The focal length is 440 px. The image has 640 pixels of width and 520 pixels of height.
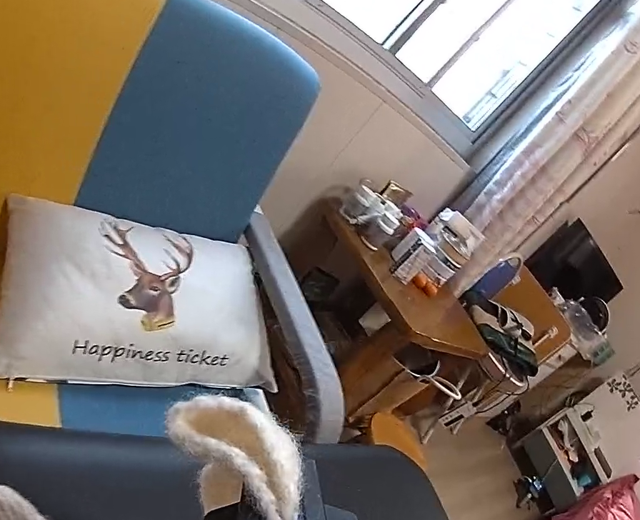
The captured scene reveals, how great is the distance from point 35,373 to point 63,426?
0.092 m

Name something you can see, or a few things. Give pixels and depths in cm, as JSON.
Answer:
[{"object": "deer cushion", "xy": [128, 300], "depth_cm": 65.8}, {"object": "black padded desk", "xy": [7, 446], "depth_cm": 30.3}]

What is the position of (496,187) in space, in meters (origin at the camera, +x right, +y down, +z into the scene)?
(0.639, -0.285, 1.497)

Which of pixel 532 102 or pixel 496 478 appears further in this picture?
pixel 496 478

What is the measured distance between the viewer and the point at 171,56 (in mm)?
690

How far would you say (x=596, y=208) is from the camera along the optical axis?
2015mm

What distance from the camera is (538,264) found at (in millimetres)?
2227

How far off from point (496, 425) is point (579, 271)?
3.572 feet

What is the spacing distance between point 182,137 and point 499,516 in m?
2.137

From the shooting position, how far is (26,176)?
645mm

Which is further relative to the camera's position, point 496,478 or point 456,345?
point 496,478

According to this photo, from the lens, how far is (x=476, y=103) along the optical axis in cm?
155.4

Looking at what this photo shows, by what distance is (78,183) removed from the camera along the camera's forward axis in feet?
2.322

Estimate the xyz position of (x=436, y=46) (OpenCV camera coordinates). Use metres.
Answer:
(0.386, -0.714, 1.284)

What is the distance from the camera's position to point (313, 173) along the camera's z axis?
1322mm

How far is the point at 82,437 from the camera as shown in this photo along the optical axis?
14.62 inches

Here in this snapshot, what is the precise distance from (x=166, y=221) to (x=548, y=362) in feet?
6.616

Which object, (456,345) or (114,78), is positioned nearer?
(114,78)
